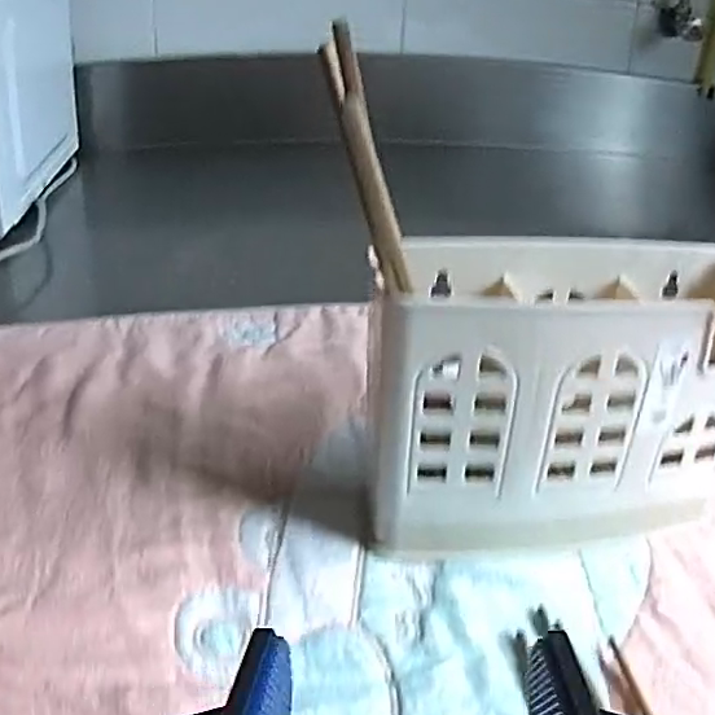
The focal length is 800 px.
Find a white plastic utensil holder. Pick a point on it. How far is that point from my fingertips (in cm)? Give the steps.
Where the fingertips would meet: pixel (409, 659), depth ≈ 13.1 cm
White plastic utensil holder: pixel (553, 393), depth ≈ 34.7 cm
Ahead = object depth - fingertip depth = 34.7 - 13.1 = 21.6 cm
Right of the fingertips ≈ 6.3 cm
Down from the fingertips ≈ -6.0 cm
Total distance = √(ahead² + right² + down²) = √(21.6² + 6.3² + (-6.0)²) = 23.3 cm
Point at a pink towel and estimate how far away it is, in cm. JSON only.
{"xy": [16, 548], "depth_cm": 37.8}
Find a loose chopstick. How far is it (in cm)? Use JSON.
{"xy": [631, 691], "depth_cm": 34.0}
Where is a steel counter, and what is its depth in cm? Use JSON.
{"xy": [210, 185], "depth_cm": 85.1}
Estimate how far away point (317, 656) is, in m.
0.347
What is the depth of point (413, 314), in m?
0.316
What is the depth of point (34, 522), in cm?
39.5
